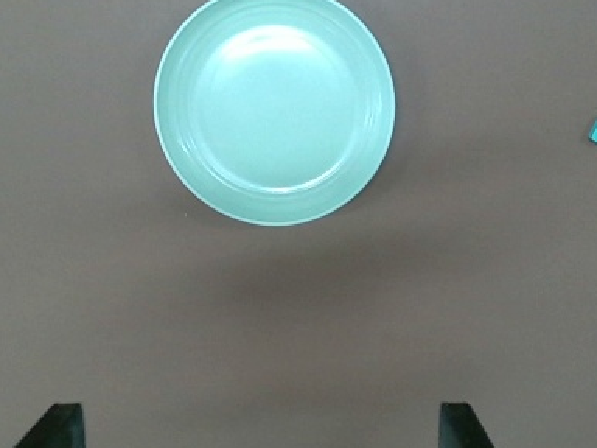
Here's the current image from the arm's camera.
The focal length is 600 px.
What's the depth of the point at (272, 311) in this frame? In centimetres, please. Answer in JSON.

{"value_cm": 56.1}

If you stretched a string from the point at (272, 311) straight to the point at (543, 182), how long would it be? In centimetres, please. Answer in JSON.

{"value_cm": 26.7}

What is the depth value of the point at (78, 283)? In centimetres, please. Answer in JSON.

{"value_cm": 55.7}

Give me the range from the camera to the point at (543, 182). In centimetres, please. Answer in JSON.

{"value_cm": 52.4}

distance camera the point at (210, 187)
In centimetres, please. Answer in JSON.

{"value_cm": 51.1}

